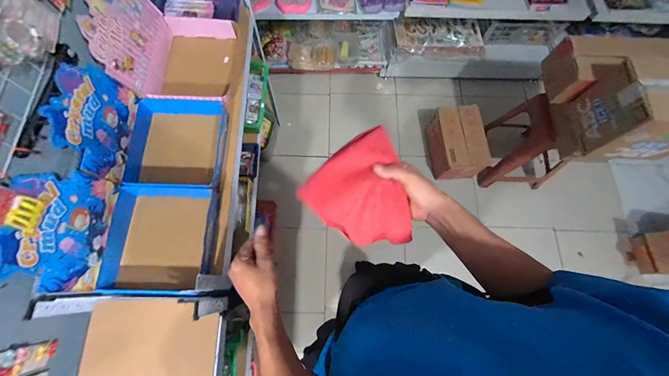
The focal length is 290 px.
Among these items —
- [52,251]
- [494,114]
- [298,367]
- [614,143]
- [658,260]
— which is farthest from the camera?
[494,114]

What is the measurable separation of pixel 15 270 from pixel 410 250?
134.0 centimetres

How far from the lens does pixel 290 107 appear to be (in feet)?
5.117

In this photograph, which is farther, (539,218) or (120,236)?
(539,218)

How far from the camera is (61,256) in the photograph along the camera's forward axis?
0.572 metres

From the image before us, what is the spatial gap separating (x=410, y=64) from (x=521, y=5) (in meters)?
0.544

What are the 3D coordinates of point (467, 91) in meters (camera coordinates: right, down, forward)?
(0.779, -0.567, 1.719)

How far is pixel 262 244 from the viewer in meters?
0.497

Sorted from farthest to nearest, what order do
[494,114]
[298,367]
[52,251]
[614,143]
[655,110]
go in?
[494,114] → [614,143] → [655,110] → [52,251] → [298,367]

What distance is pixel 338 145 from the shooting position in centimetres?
169.1

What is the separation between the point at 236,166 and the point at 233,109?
16.7cm

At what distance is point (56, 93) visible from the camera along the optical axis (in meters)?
0.568

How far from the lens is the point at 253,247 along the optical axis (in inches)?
19.64

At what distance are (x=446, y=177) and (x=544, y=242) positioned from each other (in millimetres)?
626

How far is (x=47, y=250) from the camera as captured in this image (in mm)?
546

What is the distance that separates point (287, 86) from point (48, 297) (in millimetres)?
1275

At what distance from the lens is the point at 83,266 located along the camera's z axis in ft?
2.005

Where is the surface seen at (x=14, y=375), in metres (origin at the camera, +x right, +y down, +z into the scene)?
(-0.567, 0.333, 0.520)

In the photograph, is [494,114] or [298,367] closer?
[298,367]

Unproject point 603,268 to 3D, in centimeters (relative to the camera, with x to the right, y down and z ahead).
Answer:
(131.6, 39.5, 143.5)

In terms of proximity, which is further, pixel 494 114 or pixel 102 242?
pixel 494 114

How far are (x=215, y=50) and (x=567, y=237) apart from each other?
1798 mm

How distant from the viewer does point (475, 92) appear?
171.5 cm
